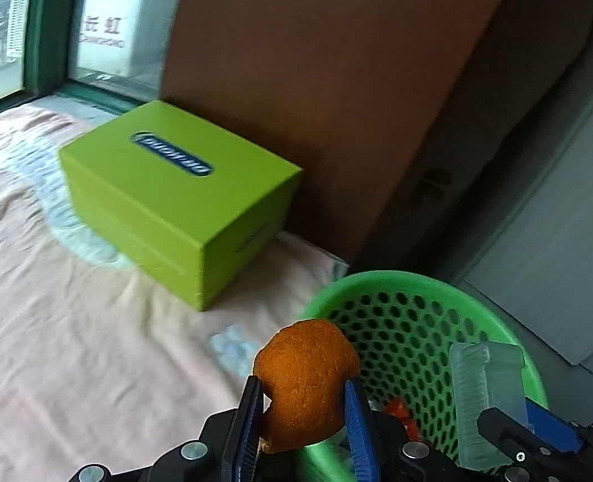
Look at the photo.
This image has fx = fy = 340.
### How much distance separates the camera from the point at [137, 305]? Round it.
About 27 centimetres.

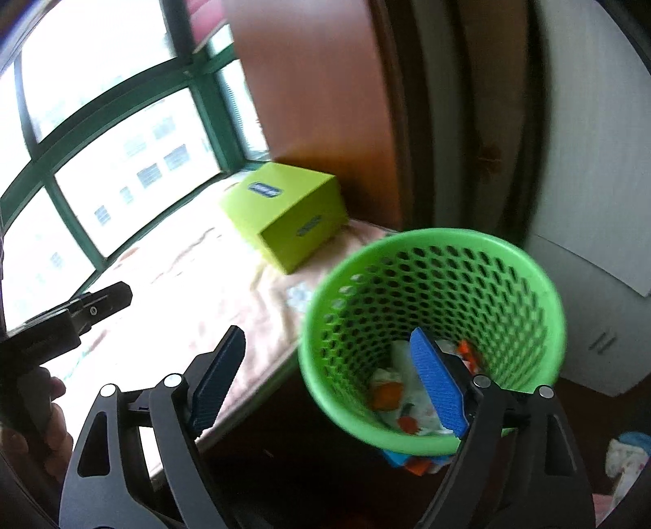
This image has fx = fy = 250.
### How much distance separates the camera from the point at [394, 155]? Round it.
About 29 centimetres.

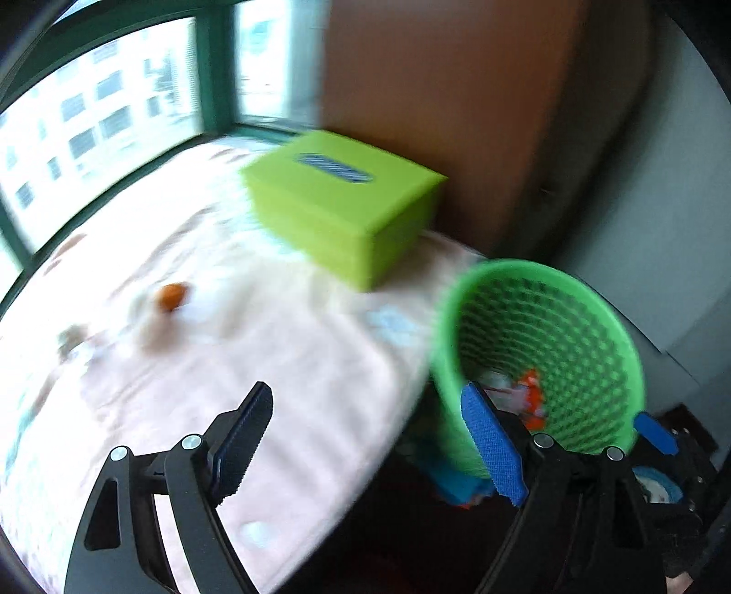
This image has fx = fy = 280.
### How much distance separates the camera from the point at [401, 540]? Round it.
About 33 centimetres.

